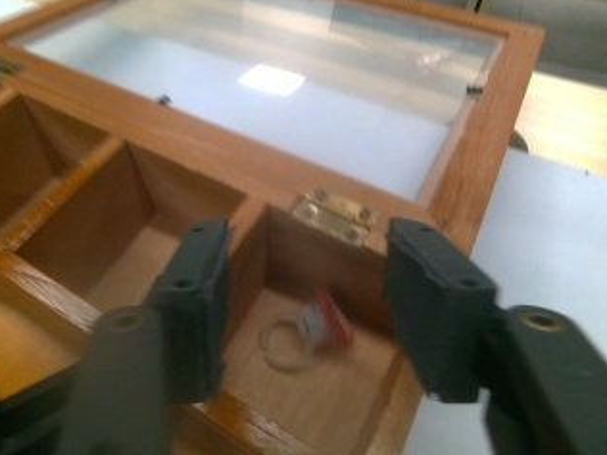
### Scrolling through this picture from its upper end, which of the brass hinge or the red stone do you come across first?
the brass hinge

### Viewed upside down, would the brass hinge look higher in the photo than the red stone?
no

